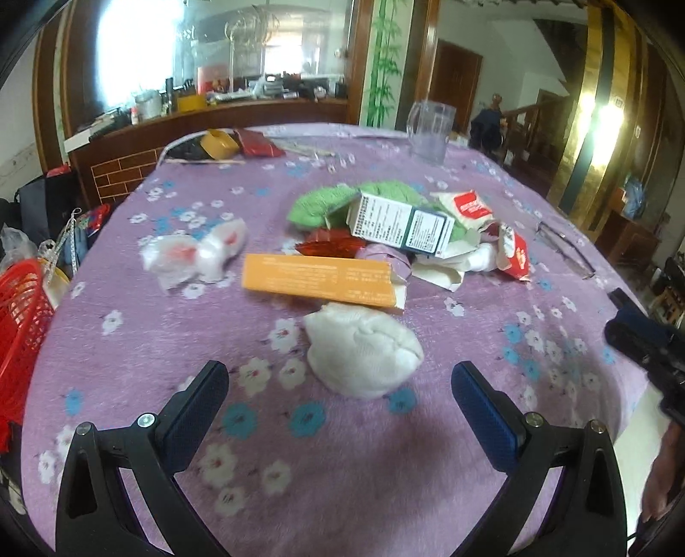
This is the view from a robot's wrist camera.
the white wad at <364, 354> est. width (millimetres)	65
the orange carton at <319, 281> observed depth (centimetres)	15.2
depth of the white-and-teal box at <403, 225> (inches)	7.6
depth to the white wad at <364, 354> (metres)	0.130
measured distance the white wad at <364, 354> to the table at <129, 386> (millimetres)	166
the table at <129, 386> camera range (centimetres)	13.1
